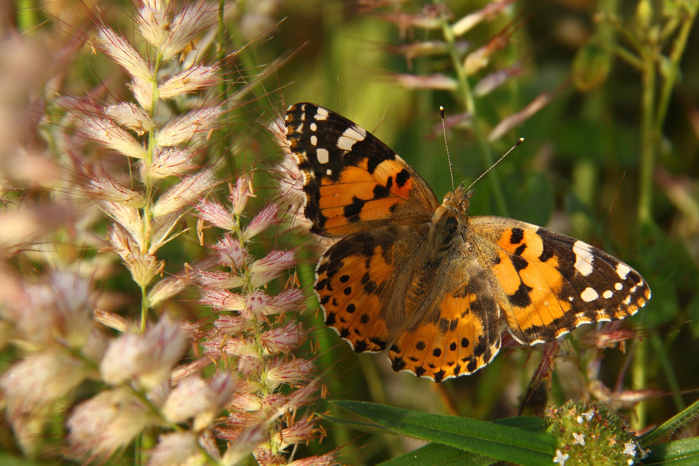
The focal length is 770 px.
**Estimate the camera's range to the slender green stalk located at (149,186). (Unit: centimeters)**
10.7 cm

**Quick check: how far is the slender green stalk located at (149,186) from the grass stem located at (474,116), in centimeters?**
6.7 cm

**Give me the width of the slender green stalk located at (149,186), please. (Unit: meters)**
0.001 m

